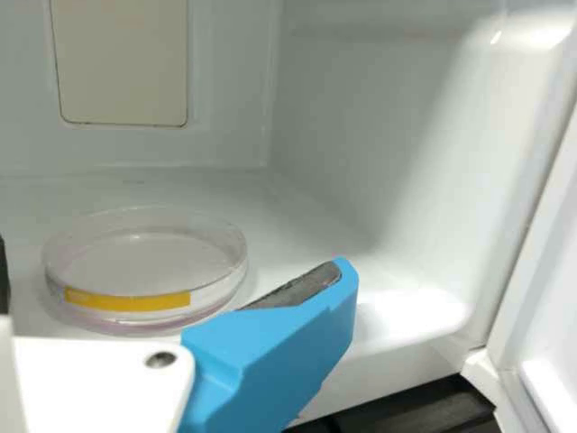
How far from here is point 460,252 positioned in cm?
21.0

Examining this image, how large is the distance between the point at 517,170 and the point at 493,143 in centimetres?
1.7

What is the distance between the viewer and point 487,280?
0.655ft

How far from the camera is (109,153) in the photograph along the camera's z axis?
36.8 centimetres

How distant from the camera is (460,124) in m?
0.206

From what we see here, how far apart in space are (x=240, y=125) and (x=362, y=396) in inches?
10.88

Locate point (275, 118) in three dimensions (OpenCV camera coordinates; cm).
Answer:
(-1.3, -9.5, 39.7)

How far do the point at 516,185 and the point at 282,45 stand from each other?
26.1 centimetres

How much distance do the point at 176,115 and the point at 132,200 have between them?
0.323 ft

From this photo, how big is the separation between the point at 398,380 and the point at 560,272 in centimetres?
8.9

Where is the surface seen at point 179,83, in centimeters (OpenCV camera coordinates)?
(-9.6, -11.7, 36.1)

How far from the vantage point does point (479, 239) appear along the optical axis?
198 millimetres

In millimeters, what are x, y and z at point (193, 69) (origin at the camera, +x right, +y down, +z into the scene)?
(-84, -130, 362)

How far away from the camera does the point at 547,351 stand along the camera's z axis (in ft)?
0.595

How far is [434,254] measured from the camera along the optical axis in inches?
8.91

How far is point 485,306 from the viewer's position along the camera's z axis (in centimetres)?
20.6

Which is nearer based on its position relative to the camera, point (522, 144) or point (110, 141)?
point (522, 144)

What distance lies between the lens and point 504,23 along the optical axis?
18.1 cm

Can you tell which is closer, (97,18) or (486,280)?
(486,280)

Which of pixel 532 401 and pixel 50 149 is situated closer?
pixel 532 401

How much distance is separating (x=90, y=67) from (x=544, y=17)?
31.8 centimetres
